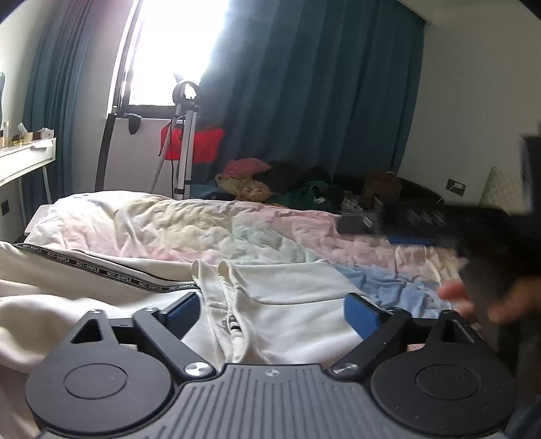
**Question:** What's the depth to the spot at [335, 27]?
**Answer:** 57.6 in

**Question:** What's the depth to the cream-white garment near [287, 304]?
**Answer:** 14.8 in

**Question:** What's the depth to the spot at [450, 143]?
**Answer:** 60.6 in

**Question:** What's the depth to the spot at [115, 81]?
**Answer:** 54.8 in

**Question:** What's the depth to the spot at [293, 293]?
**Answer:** 15.9 in

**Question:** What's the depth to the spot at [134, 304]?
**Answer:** 12.1 in

